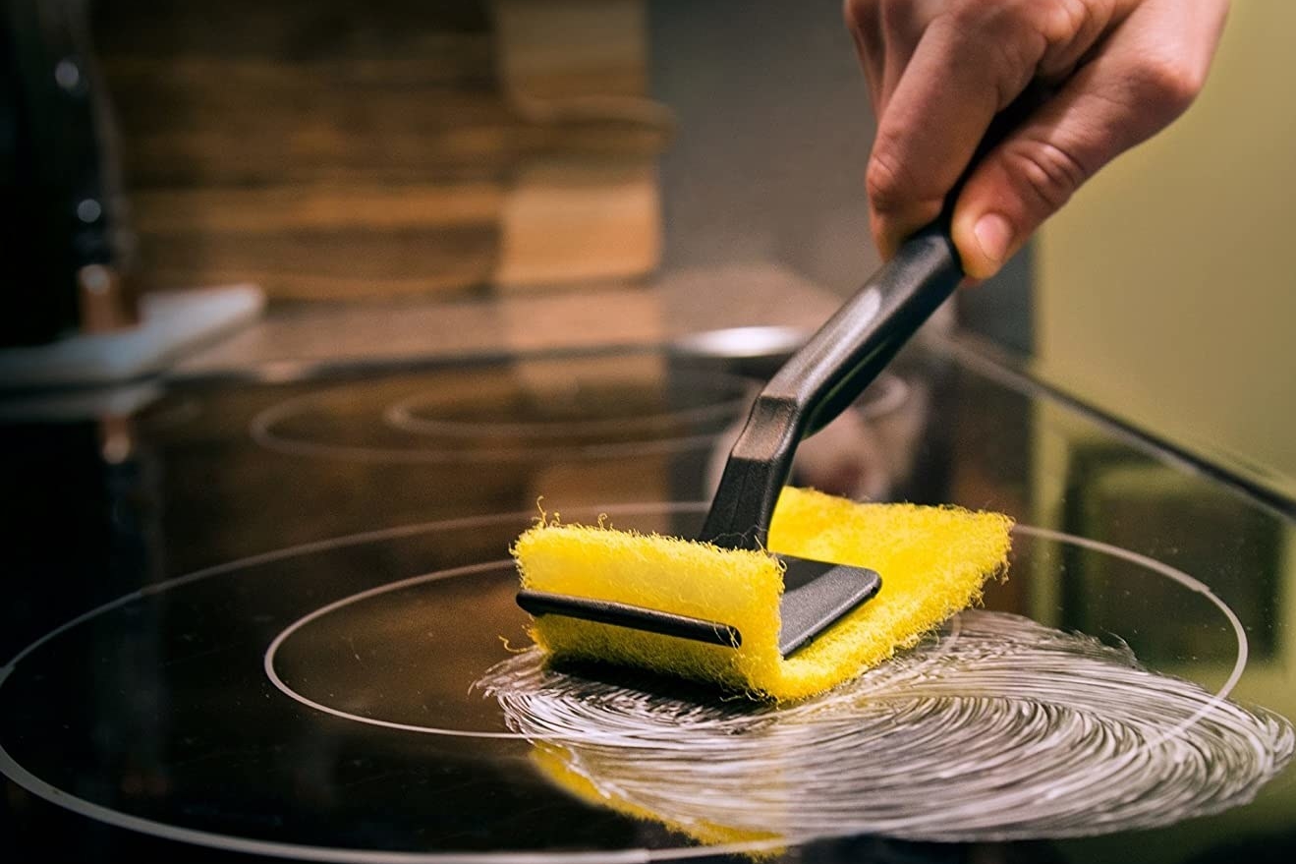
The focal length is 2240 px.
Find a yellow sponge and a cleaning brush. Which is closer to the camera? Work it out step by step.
Yellow sponge: at (751, 589), depth ~ 40.4 cm
Cleaning brush: at (760, 515), depth ~ 45.5 cm
Comparison: 40.4 < 45.5
Answer: yellow sponge
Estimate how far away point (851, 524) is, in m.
0.493
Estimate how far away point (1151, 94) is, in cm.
51.8
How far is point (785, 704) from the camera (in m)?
0.418
